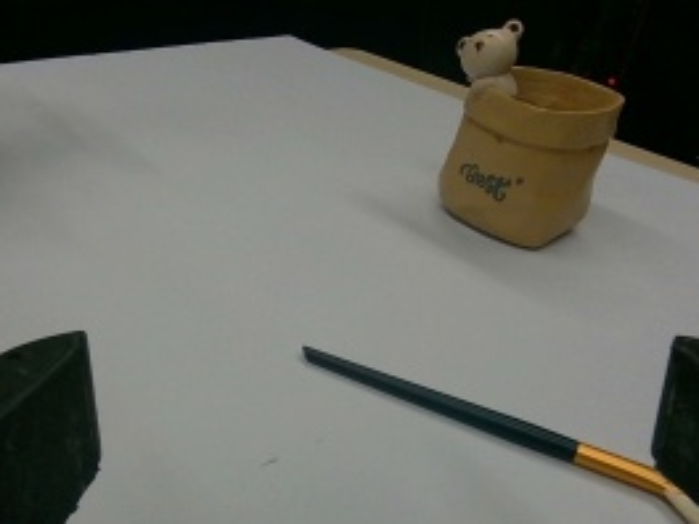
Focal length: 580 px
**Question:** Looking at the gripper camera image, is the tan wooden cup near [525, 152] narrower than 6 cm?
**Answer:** No.

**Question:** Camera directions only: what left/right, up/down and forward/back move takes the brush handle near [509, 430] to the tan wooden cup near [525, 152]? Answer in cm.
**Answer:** right by 3.5, then up by 12.3, then forward by 8.3

